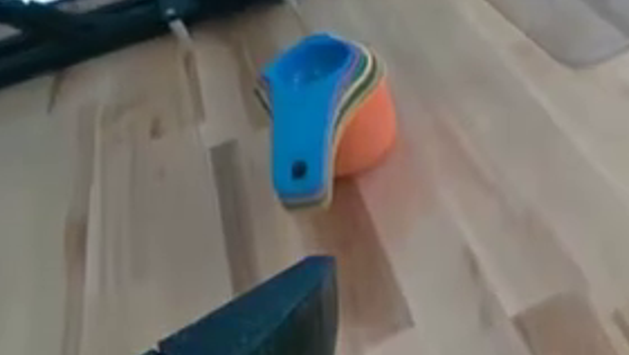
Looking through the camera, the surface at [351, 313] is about 391 millimeters away.
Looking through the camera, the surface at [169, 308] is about 442 millimeters away.
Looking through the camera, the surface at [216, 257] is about 463 millimeters away.
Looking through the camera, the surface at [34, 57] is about 740 millimeters away.
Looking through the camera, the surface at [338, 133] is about 426 millimeters away.
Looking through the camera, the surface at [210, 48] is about 686 millimeters away.
